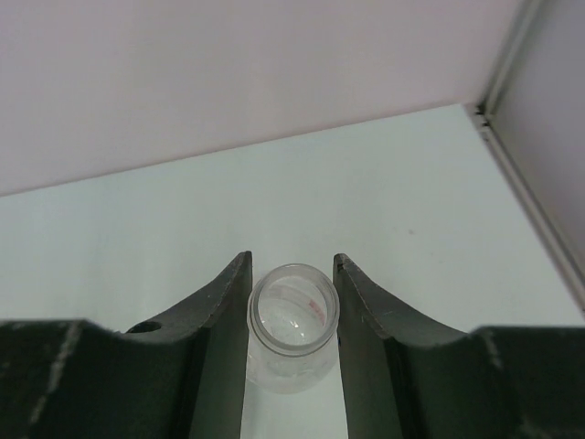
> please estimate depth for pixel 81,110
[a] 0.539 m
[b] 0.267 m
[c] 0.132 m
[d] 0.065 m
a
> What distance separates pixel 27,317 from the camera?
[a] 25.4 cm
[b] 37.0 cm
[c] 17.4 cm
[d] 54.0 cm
d
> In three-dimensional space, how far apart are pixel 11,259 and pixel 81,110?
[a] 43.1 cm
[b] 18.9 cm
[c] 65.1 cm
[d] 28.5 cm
d
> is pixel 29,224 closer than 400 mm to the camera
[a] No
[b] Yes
a
